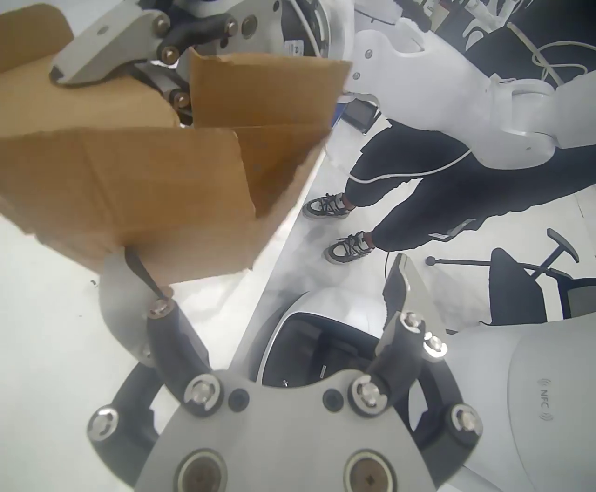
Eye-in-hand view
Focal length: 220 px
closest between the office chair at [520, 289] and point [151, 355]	Point [151, 355]
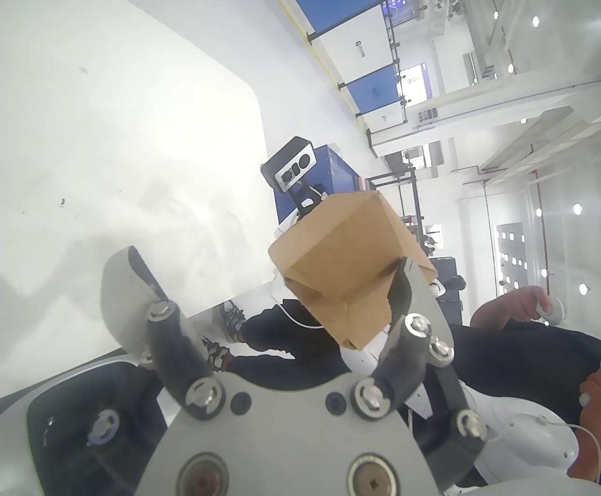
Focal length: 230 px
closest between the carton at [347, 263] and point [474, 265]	The carton at [347, 263]
